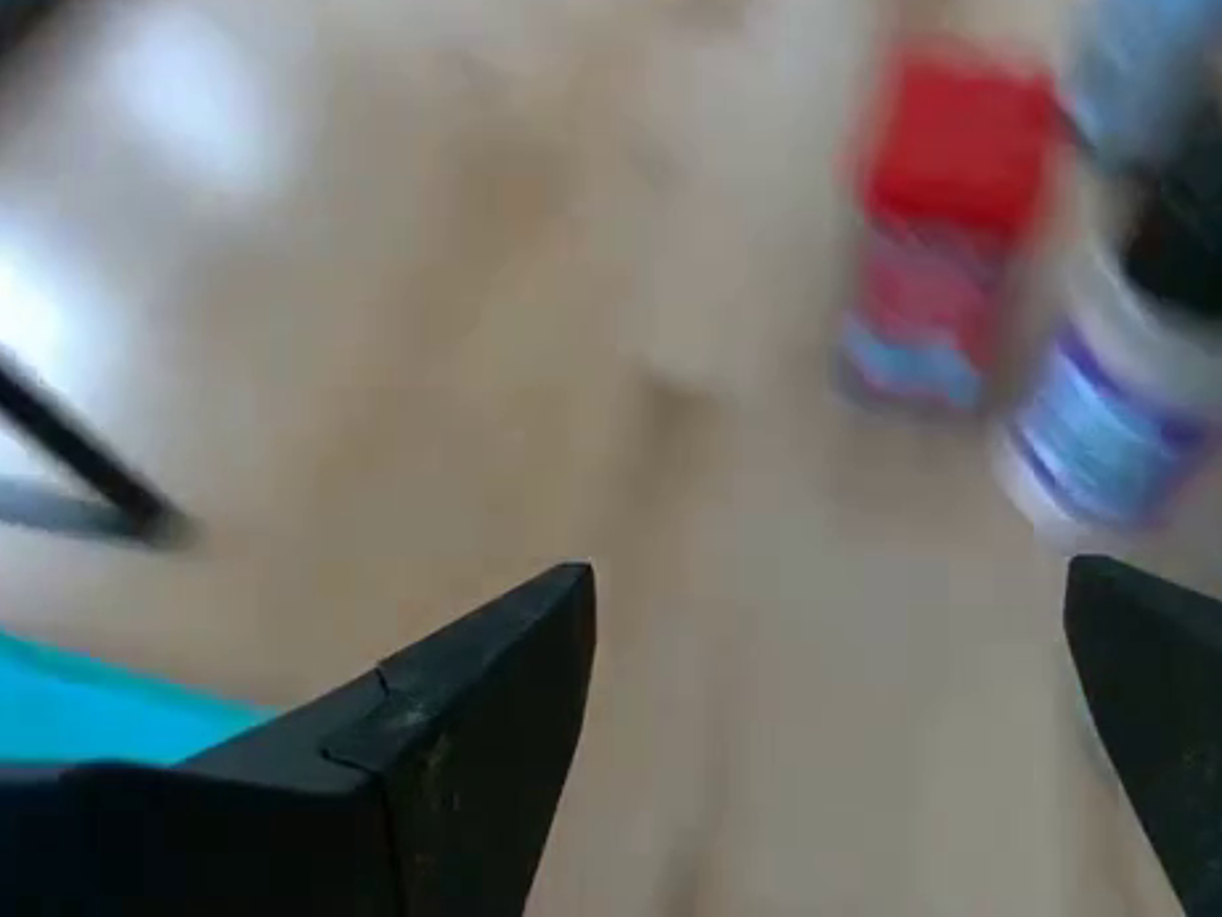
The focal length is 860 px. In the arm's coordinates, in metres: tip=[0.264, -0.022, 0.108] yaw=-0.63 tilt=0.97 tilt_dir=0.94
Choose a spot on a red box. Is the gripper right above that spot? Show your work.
Red box: pixel (952, 215)
Spot straight below the gripper: (787, 812)
Offset right in the picture: about 0.039 m
Offset up in the picture: about 0.110 m
Picture right, in the arm's axes = (cos(yaw), sin(yaw)) = (cos(-0.63), sin(-0.63)) = (0.808, -0.589)
Picture up, in the arm's axes = (-sin(yaw), cos(yaw)) = (0.589, 0.808)
Move = offset right * picture right + offset up * picture up = 0.039 * (0.808, -0.589) + 0.110 * (0.589, 0.808) = (0.096, 0.066) m
New position = tip + move = (0.264, -0.022) + (0.096, 0.066) = (0.360, 0.044) m
Distance to move = sqrt(0.096^2 + 0.066^2) = 0.116 m
Lined up (within 0.02 m)? 0.116 >= 0.02, so no
